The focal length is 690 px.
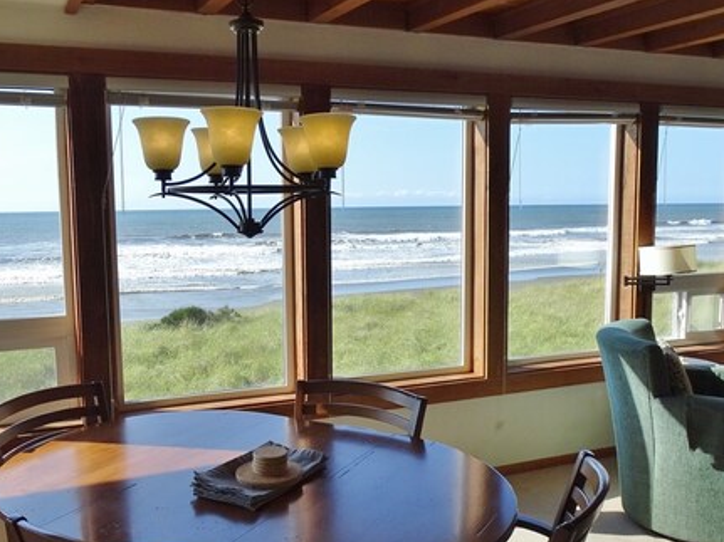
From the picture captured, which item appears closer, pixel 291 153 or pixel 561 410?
pixel 291 153

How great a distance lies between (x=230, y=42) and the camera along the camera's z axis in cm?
317

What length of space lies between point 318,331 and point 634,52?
8.15 feet

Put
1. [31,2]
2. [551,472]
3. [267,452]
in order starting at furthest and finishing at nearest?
[551,472] > [31,2] > [267,452]

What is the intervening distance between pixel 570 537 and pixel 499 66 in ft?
9.41

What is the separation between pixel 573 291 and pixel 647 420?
1202 mm

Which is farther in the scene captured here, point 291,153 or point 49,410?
point 49,410

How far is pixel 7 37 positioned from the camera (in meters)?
2.76

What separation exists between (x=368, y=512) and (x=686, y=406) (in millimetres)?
1970

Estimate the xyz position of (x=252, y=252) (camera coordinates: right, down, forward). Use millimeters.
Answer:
(-543, -90, 3420)

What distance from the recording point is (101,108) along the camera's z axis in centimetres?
293

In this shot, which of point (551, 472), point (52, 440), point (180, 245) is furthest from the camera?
point (551, 472)

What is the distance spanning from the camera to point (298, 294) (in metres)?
3.42

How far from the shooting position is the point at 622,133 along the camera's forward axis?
4238 mm

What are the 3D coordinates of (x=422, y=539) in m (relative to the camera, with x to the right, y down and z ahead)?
(0.13, 0.60, 1.55)

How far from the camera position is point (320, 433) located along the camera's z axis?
2.30 metres

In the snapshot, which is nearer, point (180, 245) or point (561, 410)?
point (180, 245)

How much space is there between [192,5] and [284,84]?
1.72 feet

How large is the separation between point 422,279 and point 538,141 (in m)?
1.01

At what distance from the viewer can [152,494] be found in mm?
1772

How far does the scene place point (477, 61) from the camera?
12.2 ft

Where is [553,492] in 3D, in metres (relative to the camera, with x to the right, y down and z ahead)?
(1.01, 1.18, 3.70)

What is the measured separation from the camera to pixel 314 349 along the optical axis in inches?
134
